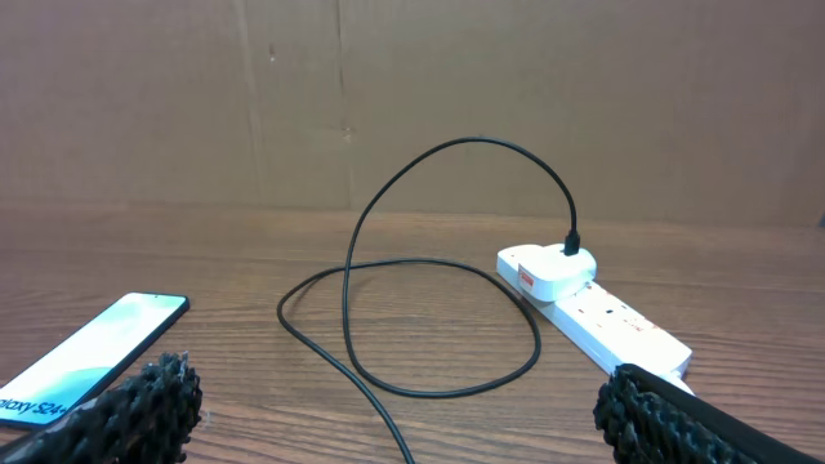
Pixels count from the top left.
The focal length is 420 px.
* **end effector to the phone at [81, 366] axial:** 0.190 meters
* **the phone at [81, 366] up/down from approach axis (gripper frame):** down by 0.173 meters
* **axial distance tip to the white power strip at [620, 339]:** 0.199 meters
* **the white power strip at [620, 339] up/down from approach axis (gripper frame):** down by 0.149 meters
